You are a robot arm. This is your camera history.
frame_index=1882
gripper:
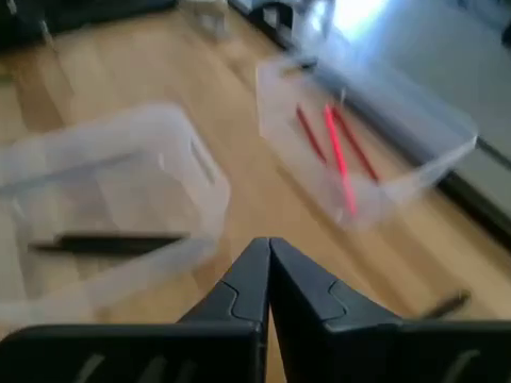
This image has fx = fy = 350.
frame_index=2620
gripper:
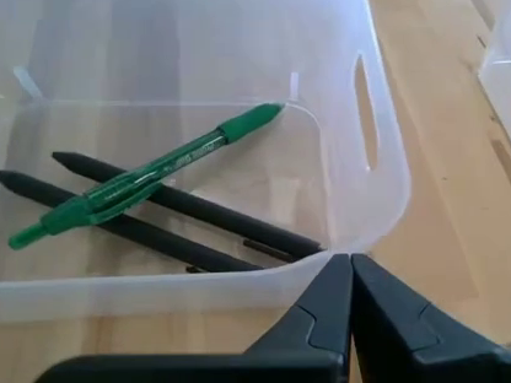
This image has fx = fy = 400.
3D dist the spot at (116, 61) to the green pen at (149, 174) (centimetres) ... 10.4
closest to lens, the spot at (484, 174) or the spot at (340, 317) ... spot at (340, 317)
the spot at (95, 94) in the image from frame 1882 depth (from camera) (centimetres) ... 45.0
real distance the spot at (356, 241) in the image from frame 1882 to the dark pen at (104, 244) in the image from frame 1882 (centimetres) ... 23.7
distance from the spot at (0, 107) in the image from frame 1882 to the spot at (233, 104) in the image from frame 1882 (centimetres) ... 29.7
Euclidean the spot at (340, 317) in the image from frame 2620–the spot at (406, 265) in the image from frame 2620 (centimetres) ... 13.1
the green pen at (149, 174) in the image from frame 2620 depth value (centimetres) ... 19.4
